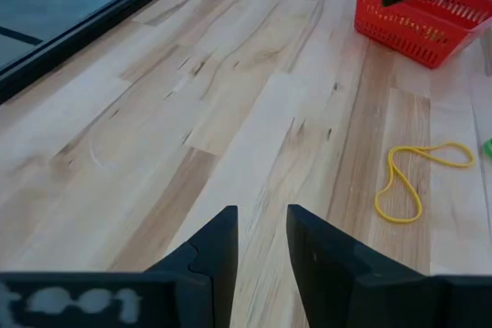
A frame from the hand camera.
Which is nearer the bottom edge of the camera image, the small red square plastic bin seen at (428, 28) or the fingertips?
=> the fingertips
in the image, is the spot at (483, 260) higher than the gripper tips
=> no
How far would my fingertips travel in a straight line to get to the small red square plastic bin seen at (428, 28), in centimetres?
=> approximately 36 cm
